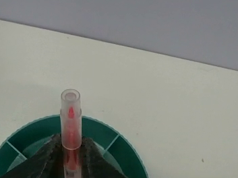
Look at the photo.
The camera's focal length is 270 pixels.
Operator: how far sideways is the round teal organiser near (130,151) from the tool tip
Report lengths in inches.
Robot: Looks like 2.0 inches to the right.
Operator: If the end effector travels 4.4 inches straight along where it's pointed, does it stop short of the round teal organiser near (130,151)?
Robot: Nope.
